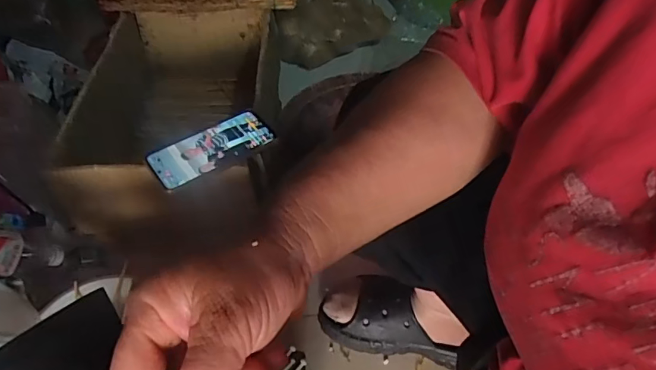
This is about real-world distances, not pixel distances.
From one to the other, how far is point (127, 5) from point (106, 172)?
0.388m

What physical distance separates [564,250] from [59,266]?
696 millimetres

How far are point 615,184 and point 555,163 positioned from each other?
0.030 m

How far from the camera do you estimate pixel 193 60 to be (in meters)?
0.961

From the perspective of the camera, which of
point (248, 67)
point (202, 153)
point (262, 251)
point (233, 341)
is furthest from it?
point (248, 67)

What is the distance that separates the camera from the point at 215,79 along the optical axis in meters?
1.001

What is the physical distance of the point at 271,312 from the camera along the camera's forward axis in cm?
22.3

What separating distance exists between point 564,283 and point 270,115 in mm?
609

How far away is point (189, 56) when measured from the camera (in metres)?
0.946

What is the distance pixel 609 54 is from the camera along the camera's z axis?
0.692 ft

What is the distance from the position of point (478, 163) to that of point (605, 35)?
0.122m

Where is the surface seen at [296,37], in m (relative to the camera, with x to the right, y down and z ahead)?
(-0.073, -0.336, 1.071)

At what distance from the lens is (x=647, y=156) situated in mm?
201

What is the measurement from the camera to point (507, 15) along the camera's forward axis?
0.920ft

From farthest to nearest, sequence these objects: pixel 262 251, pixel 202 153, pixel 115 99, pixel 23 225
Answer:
pixel 115 99 → pixel 23 225 → pixel 202 153 → pixel 262 251

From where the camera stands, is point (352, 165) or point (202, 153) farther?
point (202, 153)

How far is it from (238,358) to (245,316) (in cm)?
1.8

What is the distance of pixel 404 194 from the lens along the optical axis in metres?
0.293

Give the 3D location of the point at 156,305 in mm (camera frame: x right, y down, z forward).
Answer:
(-81, 57, 221)

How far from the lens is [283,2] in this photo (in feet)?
2.840

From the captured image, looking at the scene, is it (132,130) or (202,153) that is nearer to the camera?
(202,153)

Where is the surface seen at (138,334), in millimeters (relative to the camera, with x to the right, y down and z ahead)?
(-89, 70, 219)

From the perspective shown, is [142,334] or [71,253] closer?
[142,334]
